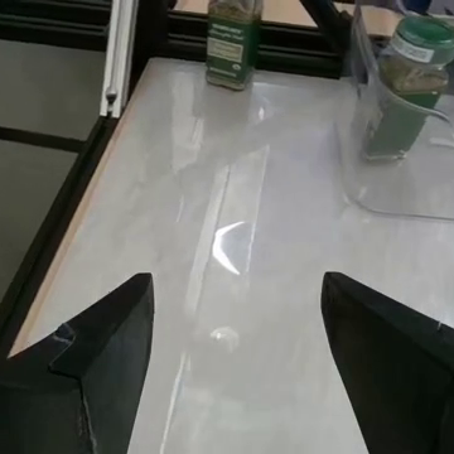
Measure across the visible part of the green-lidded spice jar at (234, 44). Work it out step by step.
True size ≈ 4.8 cm
Edges: (207, 43), (257, 45)
Size in pixels = √((257 − 207)² + (45 − 43)²) = 50 px
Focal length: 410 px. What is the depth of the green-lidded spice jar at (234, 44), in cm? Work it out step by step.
Depth = focal length × true size / size in pixels = 410 × 4.8 / 50 = 39.4 cm
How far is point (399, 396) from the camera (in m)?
0.07
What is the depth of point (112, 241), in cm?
30.6
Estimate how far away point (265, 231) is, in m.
0.32
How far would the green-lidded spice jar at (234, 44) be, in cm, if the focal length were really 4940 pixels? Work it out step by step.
Depth = focal length × true size / size in pixels = 4940 × 4.8 / 50 = 474.2 cm
